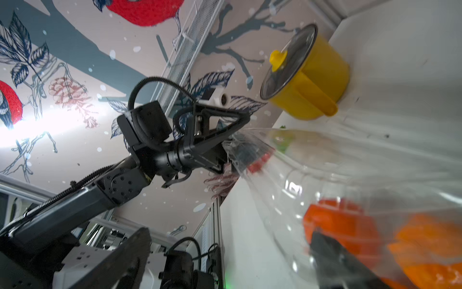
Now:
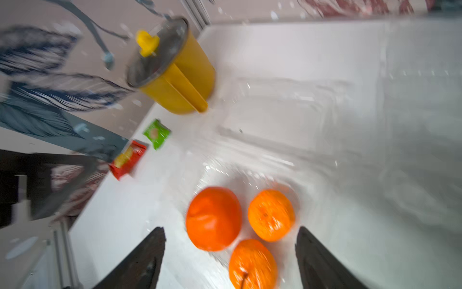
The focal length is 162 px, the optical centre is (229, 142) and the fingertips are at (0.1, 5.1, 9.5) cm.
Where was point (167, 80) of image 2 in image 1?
[293, 88]
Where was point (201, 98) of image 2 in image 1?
[329, 101]
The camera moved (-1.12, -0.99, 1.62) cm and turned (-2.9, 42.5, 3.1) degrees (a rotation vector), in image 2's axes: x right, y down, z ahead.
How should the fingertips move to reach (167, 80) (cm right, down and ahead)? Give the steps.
Same point in image 1: (293, 88)
Lens distortion: small
With the camera's turn undone = (293, 88) rotated by (2.9, -42.5, -3.1) degrees = (164, 78)
Parallax in x = 164 - 167 = -3 px, too small to triangulate
Depth ≈ 28.2 cm
Right of the camera ≈ -10.9 cm
Down from the camera ≈ -10.2 cm
Offset = (right, down, depth) - fingertips = (-10.9, -10.2, 28.2) - (0.1, 5.1, 9.5) = (-11.0, -15.3, 18.7) cm
Between the fingers? no
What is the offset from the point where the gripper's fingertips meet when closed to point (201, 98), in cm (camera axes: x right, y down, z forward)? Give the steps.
Same point in image 1: (329, 101)
Lens distortion: small
With the camera's turn undone = (329, 101) rotated by (2.9, -42.5, -3.1) degrees = (196, 96)
Parallax in x = 196 - 201 = -5 px, too small to triangulate
Depth ≈ 31.7 cm
Right of the camera ≈ -5.6 cm
Down from the camera ≈ -8.0 cm
Offset = (right, down, depth) - fingertips = (-5.6, -8.0, 31.7) - (0.1, 5.1, 9.5) = (-5.7, -13.1, 22.2) cm
Between the fingers? no
